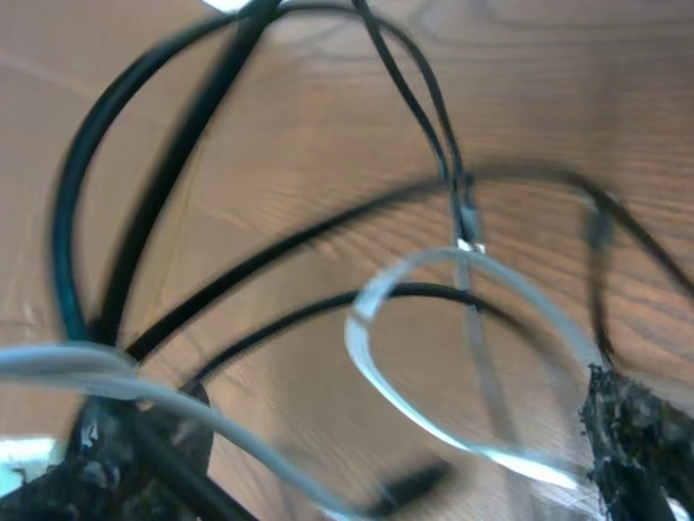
distance camera to the spot at pixel (x=542, y=99) - 32.2 cm
depth of the spot at pixel (x=7, y=172) - 74.2 cm
extra depth of the spot at pixel (x=200, y=219) over the spot at pixel (x=435, y=495) - 48.5 cm
